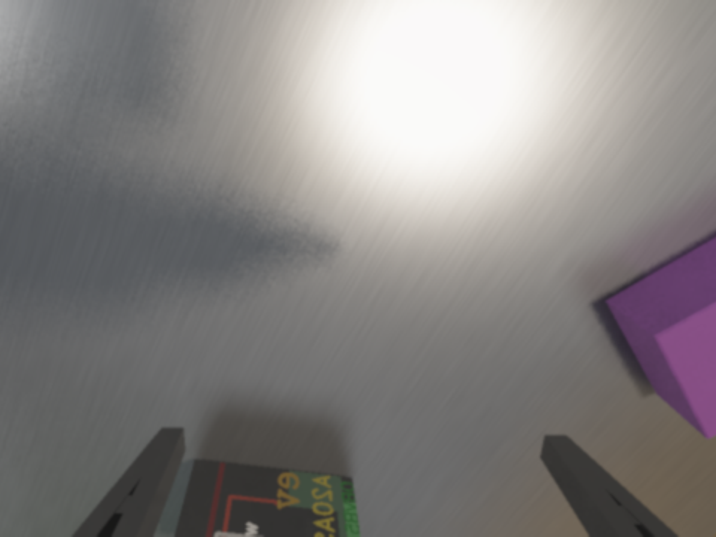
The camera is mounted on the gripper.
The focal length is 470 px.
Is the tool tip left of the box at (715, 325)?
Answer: yes
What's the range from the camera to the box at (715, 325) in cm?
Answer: 18.4 cm
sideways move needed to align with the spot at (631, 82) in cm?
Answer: 11.1 cm right
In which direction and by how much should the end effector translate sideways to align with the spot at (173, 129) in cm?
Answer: 6.4 cm left
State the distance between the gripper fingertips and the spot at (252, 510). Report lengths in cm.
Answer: 15.8 cm
